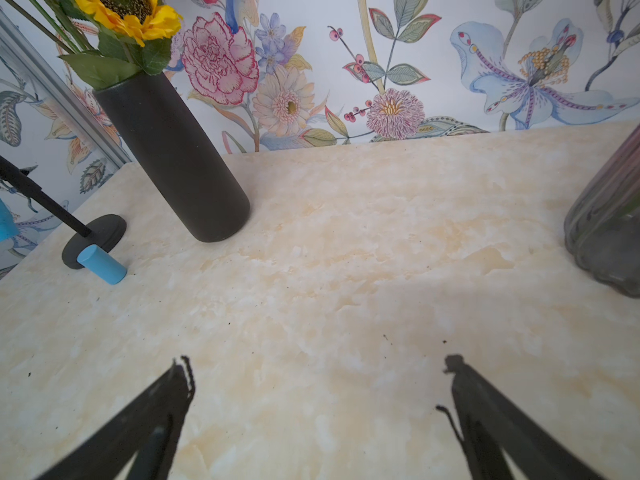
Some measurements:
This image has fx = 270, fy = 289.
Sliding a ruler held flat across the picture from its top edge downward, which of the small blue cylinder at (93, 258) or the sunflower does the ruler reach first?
the sunflower
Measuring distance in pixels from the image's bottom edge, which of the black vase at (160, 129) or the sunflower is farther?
the sunflower
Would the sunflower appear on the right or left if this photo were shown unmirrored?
left
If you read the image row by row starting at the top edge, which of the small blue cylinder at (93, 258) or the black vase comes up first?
the black vase
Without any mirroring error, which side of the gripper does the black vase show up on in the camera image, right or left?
left
